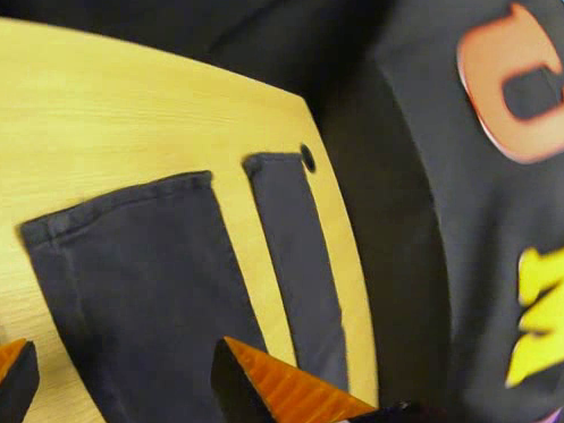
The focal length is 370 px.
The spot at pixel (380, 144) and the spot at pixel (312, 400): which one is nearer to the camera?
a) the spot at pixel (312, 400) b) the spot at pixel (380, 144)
a
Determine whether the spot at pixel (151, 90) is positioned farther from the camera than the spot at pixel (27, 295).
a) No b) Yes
b
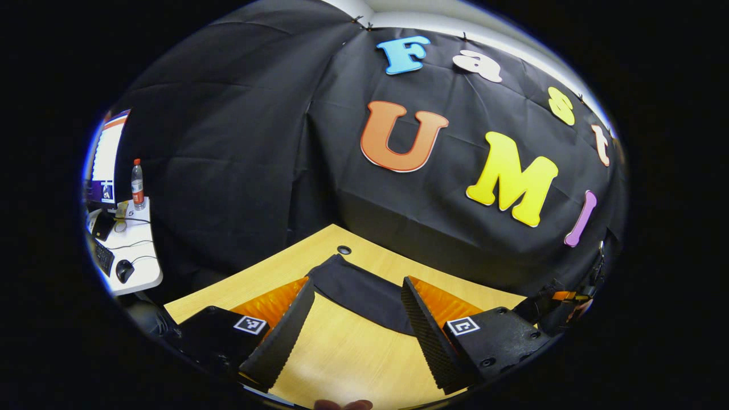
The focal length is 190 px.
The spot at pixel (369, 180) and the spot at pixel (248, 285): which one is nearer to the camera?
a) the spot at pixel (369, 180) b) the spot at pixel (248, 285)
b
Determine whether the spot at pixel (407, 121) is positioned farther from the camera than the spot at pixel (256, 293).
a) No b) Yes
b
